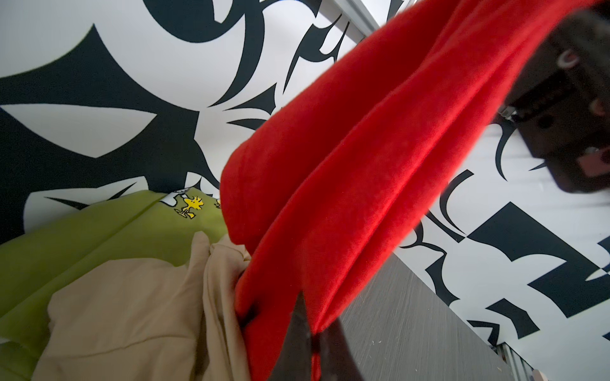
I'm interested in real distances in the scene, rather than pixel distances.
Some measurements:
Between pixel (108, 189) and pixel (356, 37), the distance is 542 millimeters.
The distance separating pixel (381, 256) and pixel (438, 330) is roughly 604 millimeters.
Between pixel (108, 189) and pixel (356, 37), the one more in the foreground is pixel (108, 189).
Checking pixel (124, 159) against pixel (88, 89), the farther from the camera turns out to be pixel (124, 159).
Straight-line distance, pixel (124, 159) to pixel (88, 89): 94 millimeters.
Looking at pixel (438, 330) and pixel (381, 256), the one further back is pixel (438, 330).
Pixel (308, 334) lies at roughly 68 millimeters from the camera.
